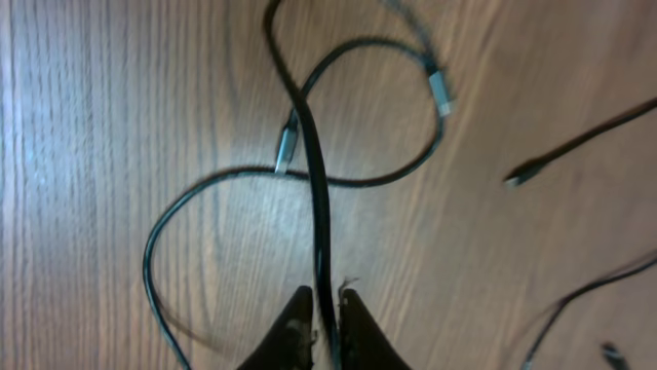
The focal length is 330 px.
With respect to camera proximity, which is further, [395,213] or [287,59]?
[395,213]

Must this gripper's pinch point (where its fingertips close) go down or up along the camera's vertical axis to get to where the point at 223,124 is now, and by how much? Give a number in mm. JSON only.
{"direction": "up", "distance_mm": 73}

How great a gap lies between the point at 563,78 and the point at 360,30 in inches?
6.37

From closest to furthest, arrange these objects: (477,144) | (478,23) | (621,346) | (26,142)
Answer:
(26,142), (478,23), (477,144), (621,346)

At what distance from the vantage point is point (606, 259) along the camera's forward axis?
0.32 metres

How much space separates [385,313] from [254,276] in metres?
0.12

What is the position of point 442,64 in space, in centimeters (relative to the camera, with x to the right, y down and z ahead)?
(7.8, -8.3, 22.8)

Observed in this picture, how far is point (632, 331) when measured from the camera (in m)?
0.36

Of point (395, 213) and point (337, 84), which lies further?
point (395, 213)

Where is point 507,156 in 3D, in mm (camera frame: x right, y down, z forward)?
(140, -23, 261)

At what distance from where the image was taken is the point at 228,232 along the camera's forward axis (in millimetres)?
238

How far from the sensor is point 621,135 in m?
0.28

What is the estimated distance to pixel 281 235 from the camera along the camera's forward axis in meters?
0.25

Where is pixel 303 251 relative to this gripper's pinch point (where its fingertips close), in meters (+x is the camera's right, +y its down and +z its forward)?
(-0.019, 0.016, 0.159)

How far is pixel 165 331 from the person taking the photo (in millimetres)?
254

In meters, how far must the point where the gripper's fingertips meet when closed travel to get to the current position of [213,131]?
0.16

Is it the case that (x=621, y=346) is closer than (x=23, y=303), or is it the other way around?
(x=23, y=303)

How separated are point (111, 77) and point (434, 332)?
1.055 ft

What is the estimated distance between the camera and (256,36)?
0.20 meters

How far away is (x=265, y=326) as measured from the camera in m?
0.27

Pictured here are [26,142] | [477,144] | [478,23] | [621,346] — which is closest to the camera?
[26,142]

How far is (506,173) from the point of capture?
26.6 centimetres

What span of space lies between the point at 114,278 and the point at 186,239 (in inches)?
2.27

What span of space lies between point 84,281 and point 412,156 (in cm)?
24.8

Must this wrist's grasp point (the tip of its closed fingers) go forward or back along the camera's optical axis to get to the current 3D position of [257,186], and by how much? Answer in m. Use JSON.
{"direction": "forward", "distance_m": 0.136}

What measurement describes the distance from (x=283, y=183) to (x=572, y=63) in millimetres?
232

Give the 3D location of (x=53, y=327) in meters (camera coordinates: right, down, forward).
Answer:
(-0.197, 0.101, 0.237)
